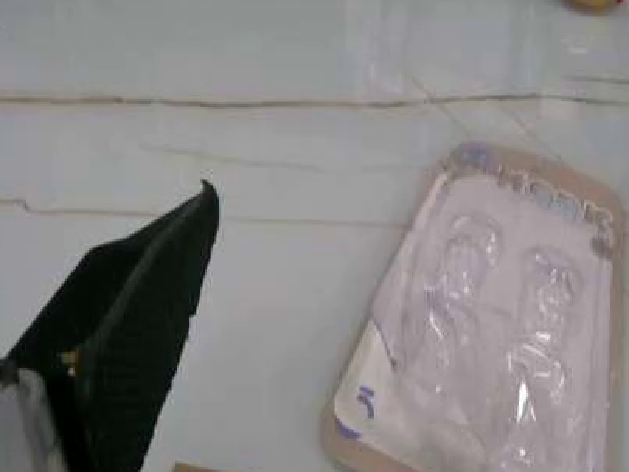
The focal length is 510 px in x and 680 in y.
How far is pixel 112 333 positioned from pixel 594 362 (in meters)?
0.211

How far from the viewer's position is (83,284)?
0.298ft

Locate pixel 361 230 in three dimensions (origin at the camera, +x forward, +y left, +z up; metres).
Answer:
(0.280, -0.026, 0.003)

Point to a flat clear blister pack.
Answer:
(499, 328)

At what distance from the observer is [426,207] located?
0.286 metres

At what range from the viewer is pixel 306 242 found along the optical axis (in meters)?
0.276

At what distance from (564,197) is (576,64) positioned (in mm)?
155

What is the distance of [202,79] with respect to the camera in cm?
39.1

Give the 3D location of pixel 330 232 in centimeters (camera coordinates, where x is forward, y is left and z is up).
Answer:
(28.0, -0.9, 0.2)

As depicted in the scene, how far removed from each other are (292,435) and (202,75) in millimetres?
252

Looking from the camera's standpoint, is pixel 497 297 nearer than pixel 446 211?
Yes

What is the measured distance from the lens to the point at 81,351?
80 millimetres

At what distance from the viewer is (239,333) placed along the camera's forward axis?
24.1 centimetres

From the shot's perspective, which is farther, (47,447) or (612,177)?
(612,177)

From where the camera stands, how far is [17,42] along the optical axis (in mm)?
438

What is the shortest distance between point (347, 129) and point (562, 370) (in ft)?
0.606

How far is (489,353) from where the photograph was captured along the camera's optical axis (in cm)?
22.5

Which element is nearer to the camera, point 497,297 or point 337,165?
point 497,297
